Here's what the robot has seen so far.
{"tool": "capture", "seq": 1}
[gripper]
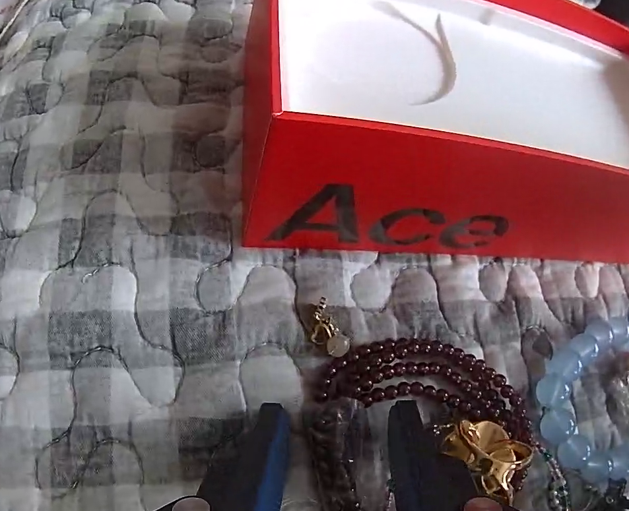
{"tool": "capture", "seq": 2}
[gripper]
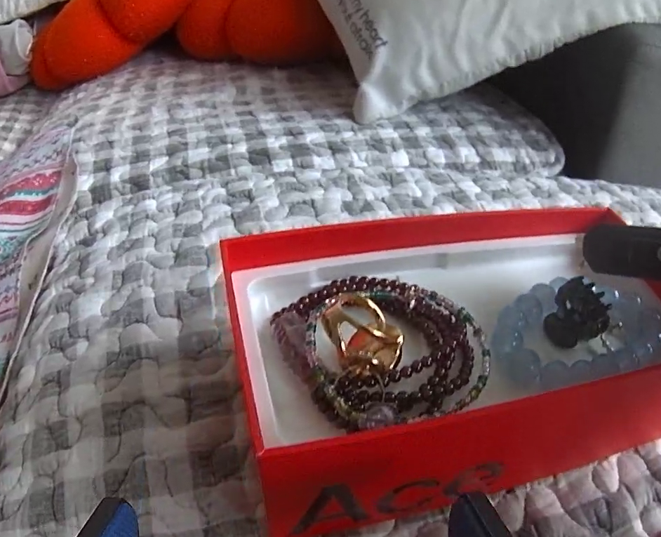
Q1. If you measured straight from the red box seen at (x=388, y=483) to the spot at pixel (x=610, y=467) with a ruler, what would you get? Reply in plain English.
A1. Around 106 mm.

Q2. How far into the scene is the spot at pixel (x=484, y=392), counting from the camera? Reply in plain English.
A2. Close to 162 mm.

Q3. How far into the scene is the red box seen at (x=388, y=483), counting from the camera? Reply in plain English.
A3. About 142 mm from the camera.

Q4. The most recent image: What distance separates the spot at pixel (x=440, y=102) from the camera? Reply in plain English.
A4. About 497 mm.

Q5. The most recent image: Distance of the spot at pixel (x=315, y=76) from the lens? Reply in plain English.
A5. Estimated at 573 mm.

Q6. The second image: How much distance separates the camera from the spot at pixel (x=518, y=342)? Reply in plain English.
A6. Close to 172 mm.

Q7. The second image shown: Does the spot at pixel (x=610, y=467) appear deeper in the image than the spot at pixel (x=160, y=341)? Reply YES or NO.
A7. NO.

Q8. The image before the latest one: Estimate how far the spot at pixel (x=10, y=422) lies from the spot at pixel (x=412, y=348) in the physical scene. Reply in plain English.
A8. They're about 116 mm apart.

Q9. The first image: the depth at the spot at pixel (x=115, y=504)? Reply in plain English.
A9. Its depth is about 102 mm.

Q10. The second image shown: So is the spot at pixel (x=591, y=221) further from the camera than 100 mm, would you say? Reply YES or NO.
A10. YES.

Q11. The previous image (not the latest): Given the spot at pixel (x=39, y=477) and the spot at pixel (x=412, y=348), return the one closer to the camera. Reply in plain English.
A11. The spot at pixel (x=39, y=477) sits closer.

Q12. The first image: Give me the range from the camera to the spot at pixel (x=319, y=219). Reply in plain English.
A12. Estimated at 133 mm.

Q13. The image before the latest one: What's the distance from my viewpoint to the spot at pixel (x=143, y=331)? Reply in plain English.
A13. The camera is 125 mm from the spot at pixel (x=143, y=331).

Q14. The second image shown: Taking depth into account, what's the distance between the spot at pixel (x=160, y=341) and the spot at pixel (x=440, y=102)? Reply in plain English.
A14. I get 388 mm.

